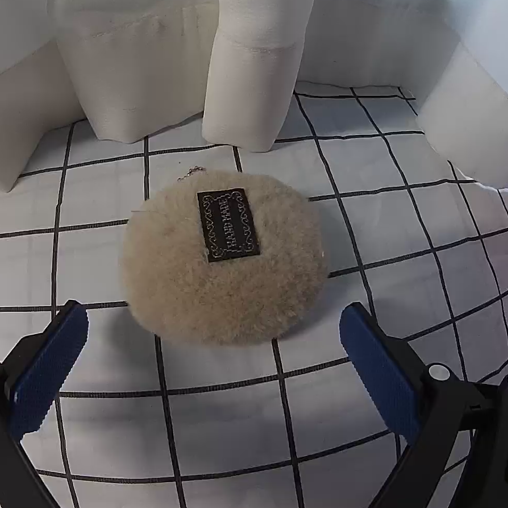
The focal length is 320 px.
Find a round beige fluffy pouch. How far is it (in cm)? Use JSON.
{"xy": [224, 262], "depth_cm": 9.6}
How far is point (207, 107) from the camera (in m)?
0.151
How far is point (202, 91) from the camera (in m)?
0.157
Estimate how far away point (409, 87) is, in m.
0.202
